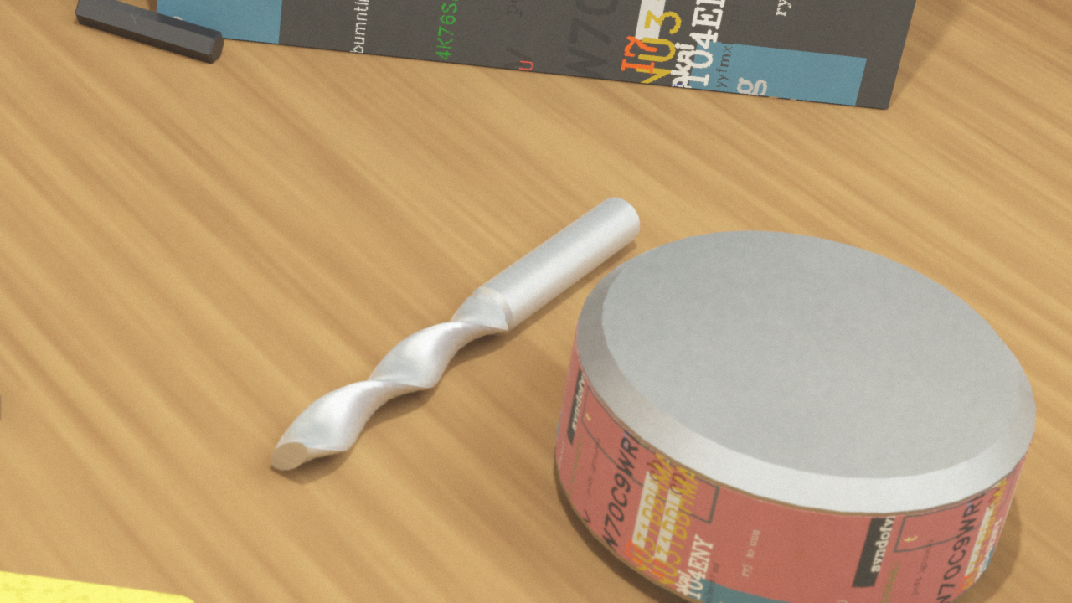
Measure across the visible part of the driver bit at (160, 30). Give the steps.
Actual size ≈ 3.8 cm
Edges: (77, 6), (221, 49)
Apparent size = √((221 - 77)² + (49 - 6)²) = 150 px
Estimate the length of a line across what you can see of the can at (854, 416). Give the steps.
Actual size ≈ 8.6 cm
Edges: (559, 416), (1034, 416)
Apparent size = 1034 - 559 = 475 px
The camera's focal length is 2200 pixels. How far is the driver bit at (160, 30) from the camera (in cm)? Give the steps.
Distance = focal length · actual size / apparent size = 2200 · 3.8 / 150 = 55.7 cm
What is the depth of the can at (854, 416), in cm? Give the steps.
Distance = focal length · actual size / apparent size = 2200 · 8.6 / 475 = 39.8 cm
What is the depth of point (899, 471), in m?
0.373
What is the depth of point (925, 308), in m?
0.417
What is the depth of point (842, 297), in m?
0.416
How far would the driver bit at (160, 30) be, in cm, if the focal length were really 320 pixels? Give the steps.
Distance = focal length · actual size / apparent size = 320 · 3.8 / 150 = 8.1 cm
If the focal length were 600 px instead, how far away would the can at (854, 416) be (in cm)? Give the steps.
Distance = focal length · actual size / apparent size = 600 · 8.6 / 475 = 10.9 cm
